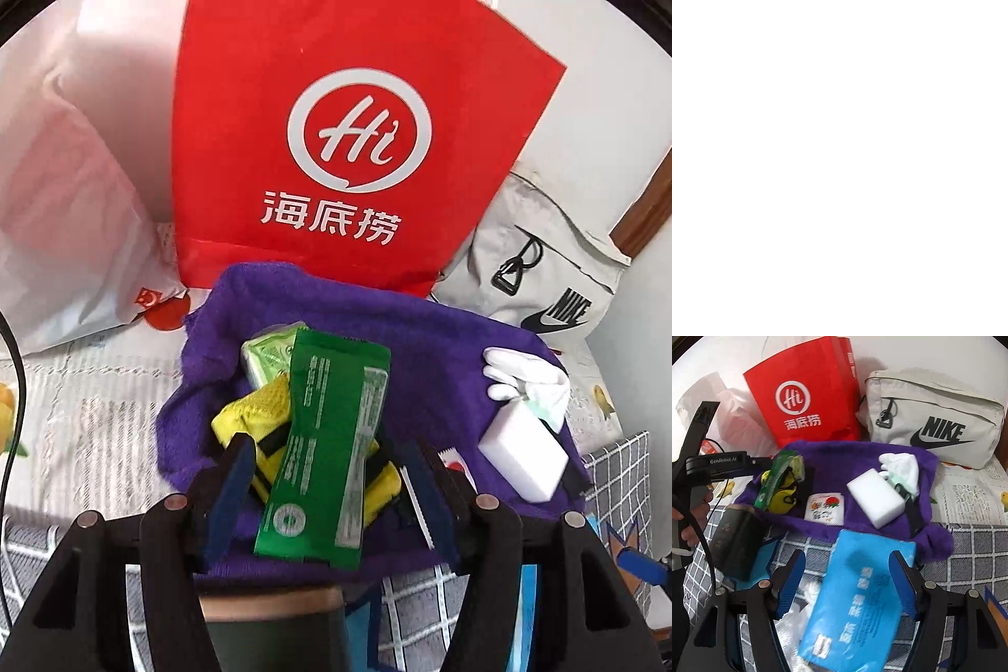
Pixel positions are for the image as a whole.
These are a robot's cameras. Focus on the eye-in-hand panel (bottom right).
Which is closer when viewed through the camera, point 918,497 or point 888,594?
point 888,594

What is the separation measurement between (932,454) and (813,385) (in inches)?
10.60

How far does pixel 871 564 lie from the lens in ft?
0.48

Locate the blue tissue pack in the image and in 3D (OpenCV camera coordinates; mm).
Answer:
(857, 597), at (15, 87, 130)

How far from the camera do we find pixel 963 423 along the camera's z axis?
21.1 centimetres

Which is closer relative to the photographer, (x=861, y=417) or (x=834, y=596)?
(x=834, y=596)

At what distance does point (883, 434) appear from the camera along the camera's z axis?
0.30 meters

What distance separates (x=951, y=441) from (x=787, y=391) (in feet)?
1.15

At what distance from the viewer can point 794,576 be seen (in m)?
0.09

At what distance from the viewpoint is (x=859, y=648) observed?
0.322 ft

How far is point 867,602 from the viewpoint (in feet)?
0.41

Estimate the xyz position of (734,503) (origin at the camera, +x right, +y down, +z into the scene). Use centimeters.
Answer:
(-20.0, -0.3, 25.3)

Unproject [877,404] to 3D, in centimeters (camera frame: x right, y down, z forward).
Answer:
(7.4, -20.6, 27.6)

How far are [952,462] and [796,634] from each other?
0.43 metres

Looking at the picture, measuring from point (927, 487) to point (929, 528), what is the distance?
0.254 feet

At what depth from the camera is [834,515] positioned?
25.3cm

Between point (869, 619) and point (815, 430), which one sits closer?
point (869, 619)

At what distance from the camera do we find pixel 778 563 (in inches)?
9.05
